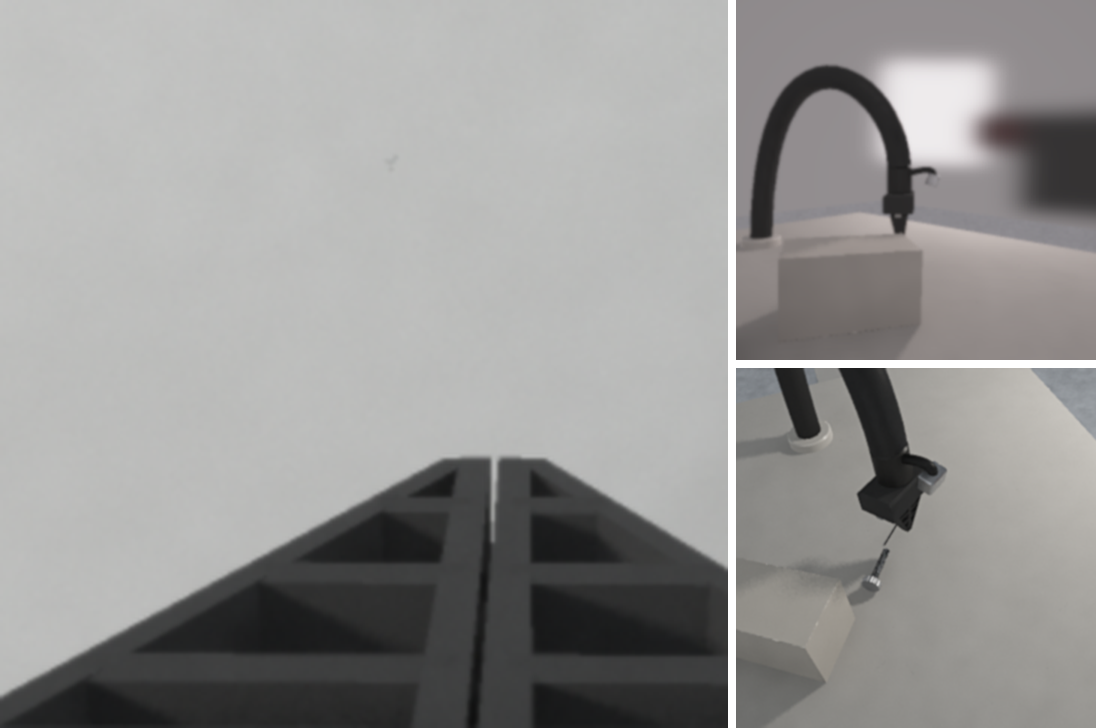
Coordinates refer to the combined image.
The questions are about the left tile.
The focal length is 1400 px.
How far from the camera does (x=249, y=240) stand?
171 millimetres

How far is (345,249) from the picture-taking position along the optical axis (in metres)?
0.17

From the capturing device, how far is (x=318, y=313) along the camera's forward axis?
0.17 metres

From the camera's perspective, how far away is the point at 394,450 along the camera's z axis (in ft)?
0.58

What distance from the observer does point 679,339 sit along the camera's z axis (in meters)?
0.17

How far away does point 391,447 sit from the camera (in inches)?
7.02

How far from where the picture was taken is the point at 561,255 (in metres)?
0.17
